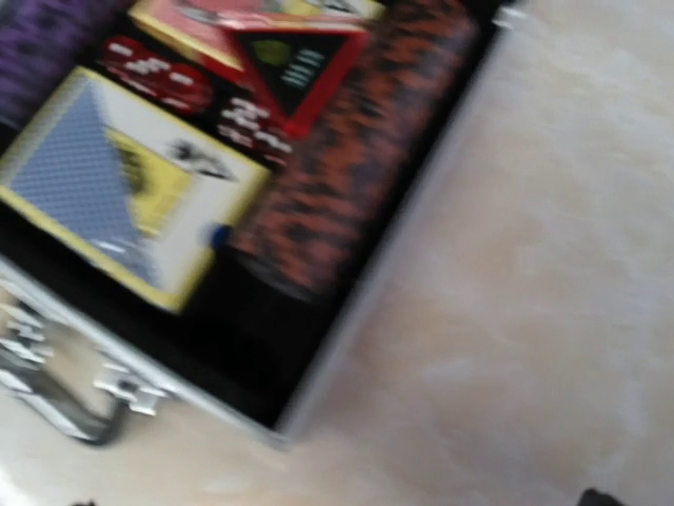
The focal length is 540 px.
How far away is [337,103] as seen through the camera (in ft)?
0.637

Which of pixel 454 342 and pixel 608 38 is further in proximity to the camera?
pixel 608 38

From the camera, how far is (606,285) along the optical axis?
0.229m

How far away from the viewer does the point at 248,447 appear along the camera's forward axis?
0.646ft

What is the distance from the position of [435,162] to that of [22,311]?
0.162 meters

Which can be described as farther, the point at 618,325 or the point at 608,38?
the point at 608,38

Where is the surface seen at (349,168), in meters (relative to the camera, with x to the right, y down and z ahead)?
(0.006, -0.030, 0.185)

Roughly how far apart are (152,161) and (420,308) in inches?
4.78

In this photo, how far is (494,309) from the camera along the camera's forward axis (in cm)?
22.1

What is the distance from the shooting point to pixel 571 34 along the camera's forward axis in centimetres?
27.0

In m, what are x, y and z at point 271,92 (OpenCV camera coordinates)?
(-0.024, -0.064, 0.208)

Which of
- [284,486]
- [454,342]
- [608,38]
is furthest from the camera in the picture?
[608,38]

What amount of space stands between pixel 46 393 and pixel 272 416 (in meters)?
0.092

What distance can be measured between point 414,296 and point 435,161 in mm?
56

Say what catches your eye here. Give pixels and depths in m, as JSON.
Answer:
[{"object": "card box", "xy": [116, 190], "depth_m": 0.193}]

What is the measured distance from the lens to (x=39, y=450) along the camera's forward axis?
0.188 m

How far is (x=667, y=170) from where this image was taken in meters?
0.251

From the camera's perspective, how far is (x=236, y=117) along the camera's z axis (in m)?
0.212
